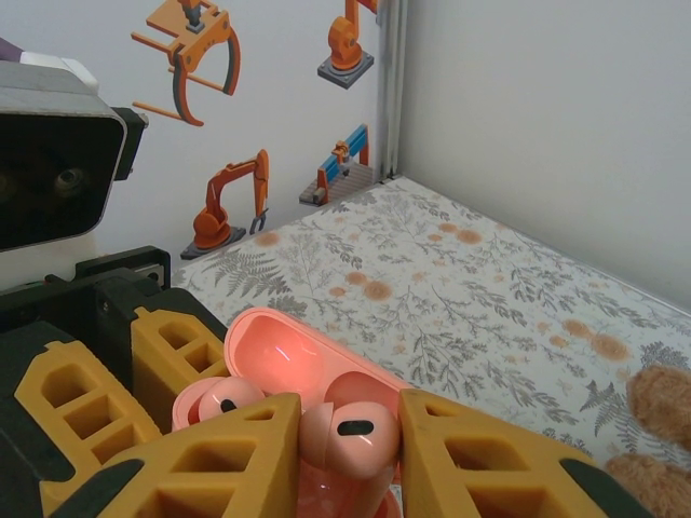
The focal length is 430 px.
**How far does the camera sit from the spot at pixel x=310, y=322? (Unit: millimetres) Leave out the unit.**
553

**Give me the range from the camera to the earbud near x=346, y=424. (Unit: millimetres) Leave out the unit.**
83

**Which has more distance from the camera: the spot at pixel x=649, y=337 or the spot at pixel x=346, y=165?**
spot at pixel x=346, y=165

**How far into the scene is the spot at pixel x=258, y=112, counting from the camera? (Unit: millimetres) Leave out the unit.**
698

**Please determine how far apart the spot at pixel x=649, y=337 and the earbud near x=346, y=424 are. (Unit: millimetres) Leave out the unit.**
578

**Which is at less depth: the spot at pixel x=483, y=180 or the spot at pixel x=448, y=352?**
spot at pixel x=448, y=352

**How far does the spot at pixel x=408, y=462 lie from the point of view of this shot? (Unit: millimetres) Leave out the unit.**
79

